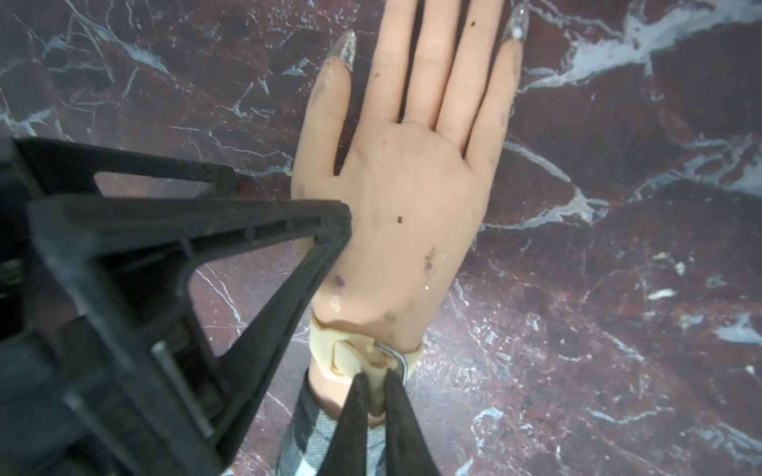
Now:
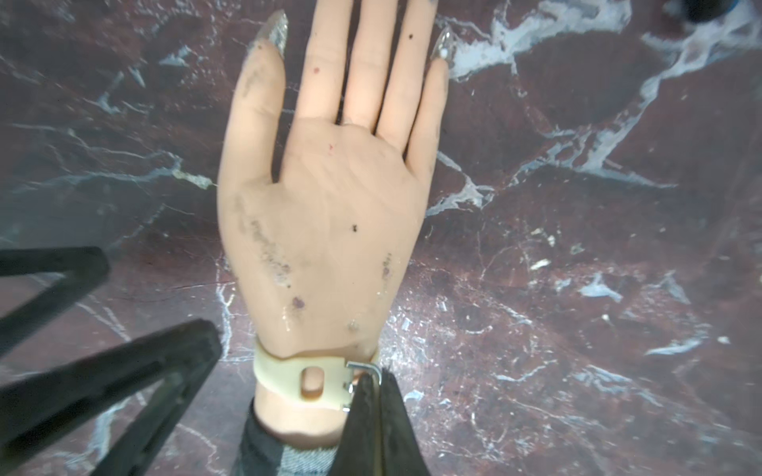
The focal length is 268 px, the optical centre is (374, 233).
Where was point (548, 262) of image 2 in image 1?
[673, 293]
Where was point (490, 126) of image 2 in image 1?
[611, 134]
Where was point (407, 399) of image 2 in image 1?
[484, 415]
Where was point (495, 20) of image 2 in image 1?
[630, 15]
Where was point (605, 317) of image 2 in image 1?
[750, 369]
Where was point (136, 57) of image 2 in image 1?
[264, 69]
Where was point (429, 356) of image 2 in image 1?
[513, 375]
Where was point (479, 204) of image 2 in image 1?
[588, 219]
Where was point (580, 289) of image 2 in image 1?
[715, 330]
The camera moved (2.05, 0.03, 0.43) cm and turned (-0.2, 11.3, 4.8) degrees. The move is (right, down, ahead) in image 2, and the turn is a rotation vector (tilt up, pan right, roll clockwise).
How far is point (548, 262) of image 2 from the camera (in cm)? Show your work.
Same point in image 1: (673, 293)
Lens distortion: small
Without the rotation = (673, 293) rotated by (0.2, -11.3, -4.8) degrees = (578, 263)
Parallax in x = 578 - 548 = 30 px
Pixels from centre = 578 - 374 = 204 px
Depth = (focal length × move right - pixels from centre × move ahead) / parallax = (268 × 2.05 - 204 × 0.43) / 30 = (549.4 - 87.72) / 30 = 461.68 / 30 = 15.4 cm
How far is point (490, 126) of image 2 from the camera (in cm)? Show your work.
Same point in image 1: (611, 134)
Lens distortion: small
Without the rotation = (611, 134) rotated by (0.2, -11.3, -4.8) degrees = (523, 131)
Parallax in x = 523 - 490 = 33 px
Pixels from centre = 523 - 374 = 149 px
Depth = (focal length × move right - pixels from centre × move ahead) / parallax = (268 × 2.05 - 149 × 0.43) / 33 = (549.4 - 64.07) / 33 = 485.33 / 33 = 14.7 cm
